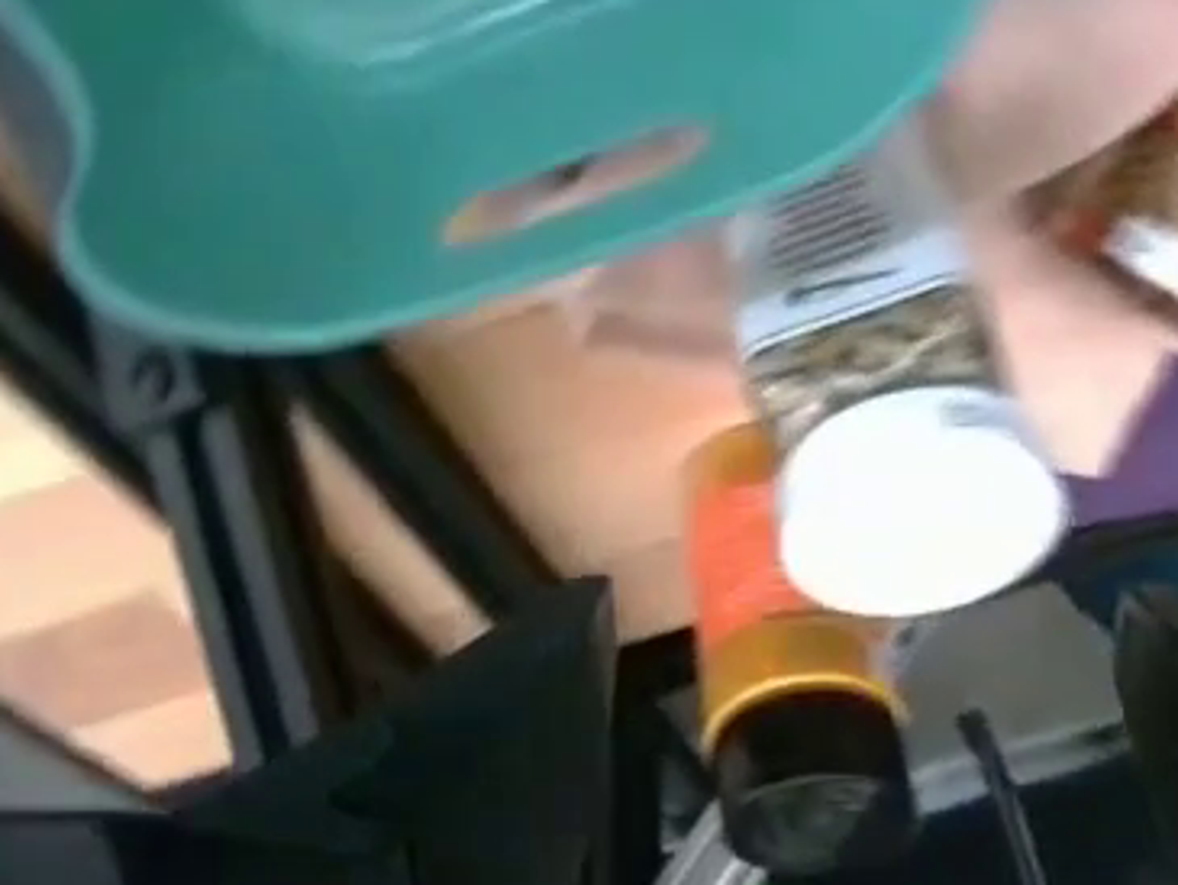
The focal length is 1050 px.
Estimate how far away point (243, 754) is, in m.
0.193
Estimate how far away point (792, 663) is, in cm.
23.2
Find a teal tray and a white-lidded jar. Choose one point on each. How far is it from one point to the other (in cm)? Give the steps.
Teal tray: at (343, 37), depth: about 20.4 cm
White-lidded jar: at (924, 518), depth: about 16.0 cm
Difference in the image plane: about 14.0 cm
Depth difference = 20.4 - 16.0 = 4.4 cm
Total distance = sqrt(difference in the image plane^2 + depth difference^2) = sqrt(14.0^2 + 4.4^2) = 14.7 cm
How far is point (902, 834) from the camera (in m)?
0.229
